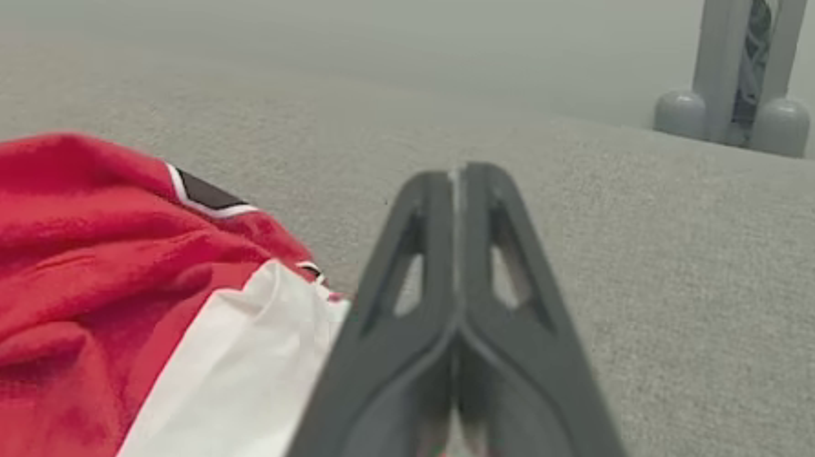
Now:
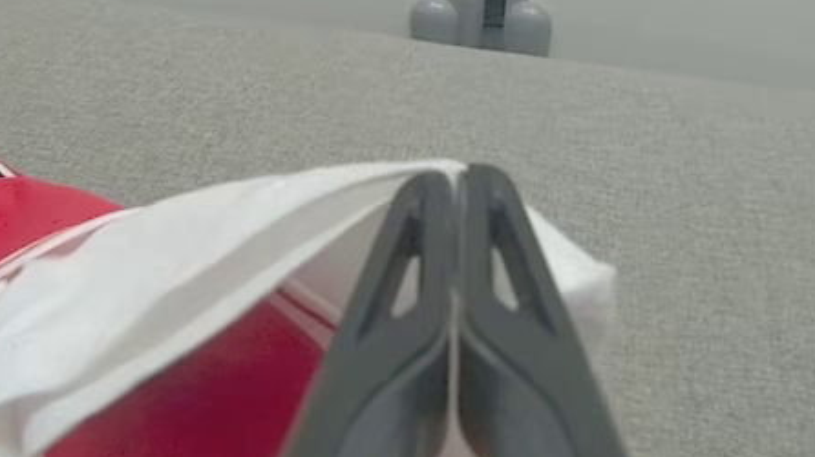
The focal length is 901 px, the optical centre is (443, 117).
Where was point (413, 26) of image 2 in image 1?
[660, 119]
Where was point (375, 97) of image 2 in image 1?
[679, 204]
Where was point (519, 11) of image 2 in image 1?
[775, 108]
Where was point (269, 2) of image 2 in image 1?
[509, 88]
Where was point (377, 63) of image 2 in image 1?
[673, 165]
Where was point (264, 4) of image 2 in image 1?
[504, 90]
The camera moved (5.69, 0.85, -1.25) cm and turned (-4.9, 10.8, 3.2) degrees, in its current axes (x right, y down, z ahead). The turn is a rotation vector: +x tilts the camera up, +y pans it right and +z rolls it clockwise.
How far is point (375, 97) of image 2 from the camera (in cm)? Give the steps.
Same point in image 1: (679, 204)
Lens distortion: small
Without the rotation = (679, 204) rotated by (4.9, -10.8, -3.2) degrees = (506, 117)
Disparity in x = 506 - 375 = 131 px
Pixels from centre = 506 - 443 = 63 px
Depth = (focal length · move right - pixels from centre · move ahead) / disparity = (901 · 5.69 - 63 · (-1.25)) / 131 = (5126.69 - (-78.75)) / 131 = 5205.44 / 131 = 39.7 cm
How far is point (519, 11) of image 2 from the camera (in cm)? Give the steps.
Same point in image 1: (775, 108)
Lens distortion: small
Without the rotation = (775, 108) rotated by (4.9, -10.8, -3.2) degrees = (591, 20)
Disparity in x = 591 - 519 = 72 px
Pixels from centre = 591 - 443 = 148 px
Depth = (focal length · move right - pixels from centre · move ahead) / disparity = (901 · 5.69 - 148 · (-1.25)) / 72 = (5126.69 - (-185)) / 72 = 5311.69 / 72 = 73.8 cm
